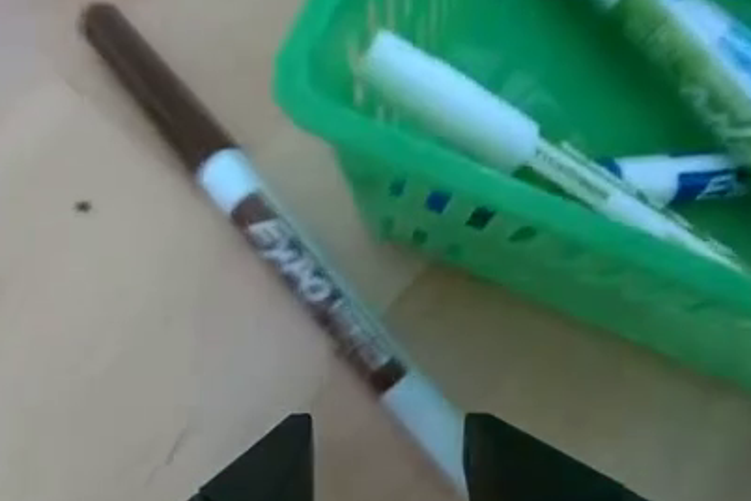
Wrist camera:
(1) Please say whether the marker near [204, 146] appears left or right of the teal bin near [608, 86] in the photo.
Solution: Left.
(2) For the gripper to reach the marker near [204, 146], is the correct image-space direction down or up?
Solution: Up.
